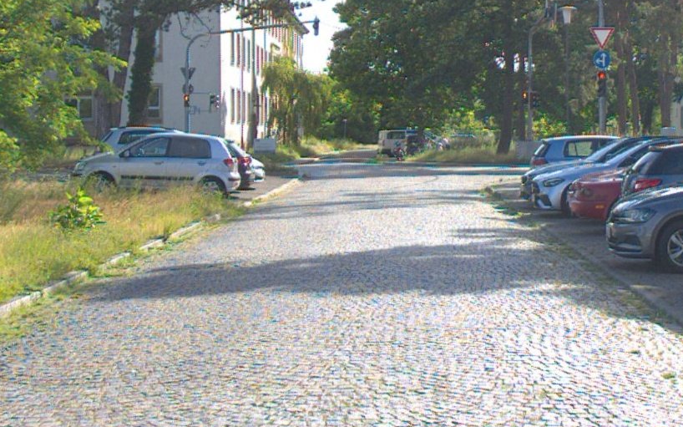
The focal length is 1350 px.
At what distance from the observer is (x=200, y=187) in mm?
28360

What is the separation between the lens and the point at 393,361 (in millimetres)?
9206

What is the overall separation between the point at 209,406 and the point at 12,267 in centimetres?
681

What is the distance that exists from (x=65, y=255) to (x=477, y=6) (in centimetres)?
6084

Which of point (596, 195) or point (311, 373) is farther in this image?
point (596, 195)

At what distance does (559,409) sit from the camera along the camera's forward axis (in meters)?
7.81

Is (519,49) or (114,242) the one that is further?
(519,49)

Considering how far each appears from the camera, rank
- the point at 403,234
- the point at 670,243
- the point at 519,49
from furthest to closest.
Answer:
the point at 519,49 → the point at 403,234 → the point at 670,243

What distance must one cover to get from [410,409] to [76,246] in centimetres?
991

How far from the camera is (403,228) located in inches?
865

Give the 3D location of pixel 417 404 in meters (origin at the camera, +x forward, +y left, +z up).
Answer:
(7.86, -0.44, -1.05)

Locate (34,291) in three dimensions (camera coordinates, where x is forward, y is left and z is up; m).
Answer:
(13.44, 2.99, -0.72)

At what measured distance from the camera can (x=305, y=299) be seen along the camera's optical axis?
12686 millimetres

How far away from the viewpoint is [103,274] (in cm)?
1579

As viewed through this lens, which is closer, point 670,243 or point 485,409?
point 485,409

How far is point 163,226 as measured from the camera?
68.6 ft

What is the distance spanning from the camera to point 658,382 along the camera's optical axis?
8.75 metres

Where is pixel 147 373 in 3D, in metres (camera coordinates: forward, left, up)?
(9.08, 1.28, -1.00)

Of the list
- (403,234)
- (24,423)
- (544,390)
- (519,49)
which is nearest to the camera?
(24,423)

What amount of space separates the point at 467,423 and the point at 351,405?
0.76 meters

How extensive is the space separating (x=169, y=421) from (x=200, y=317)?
165 inches

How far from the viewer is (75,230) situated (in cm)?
1750

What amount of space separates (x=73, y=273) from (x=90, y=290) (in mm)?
894
